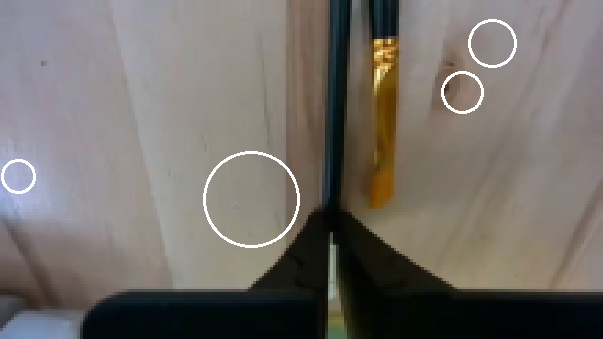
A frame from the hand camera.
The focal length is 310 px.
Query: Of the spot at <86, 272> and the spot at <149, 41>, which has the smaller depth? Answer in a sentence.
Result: Between the spot at <86, 272> and the spot at <149, 41>, the one closer to the camera is the spot at <149, 41>.
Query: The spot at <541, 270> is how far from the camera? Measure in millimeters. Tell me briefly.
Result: The depth of the spot at <541, 270> is 115 mm.
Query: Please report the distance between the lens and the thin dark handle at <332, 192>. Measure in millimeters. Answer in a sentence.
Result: In this image, the depth of the thin dark handle at <332, 192> is roughly 88 mm.
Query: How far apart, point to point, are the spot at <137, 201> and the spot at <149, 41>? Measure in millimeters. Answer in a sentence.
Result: The spot at <137, 201> and the spot at <149, 41> sit about 44 mm from each other.
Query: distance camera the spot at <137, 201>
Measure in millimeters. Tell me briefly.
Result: The depth of the spot at <137, 201> is 86 mm.
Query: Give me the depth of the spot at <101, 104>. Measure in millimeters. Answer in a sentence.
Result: The range from the camera to the spot at <101, 104> is 72 mm.
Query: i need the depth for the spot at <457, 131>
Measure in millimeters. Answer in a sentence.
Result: The spot at <457, 131> lies at roughly 83 mm from the camera.
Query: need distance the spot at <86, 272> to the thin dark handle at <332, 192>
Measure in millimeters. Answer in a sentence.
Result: The estimated distance from the thin dark handle at <332, 192> to the spot at <86, 272> is 82 mm.
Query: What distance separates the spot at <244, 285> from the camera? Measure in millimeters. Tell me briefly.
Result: The spot at <244, 285> is at a depth of 106 mm.
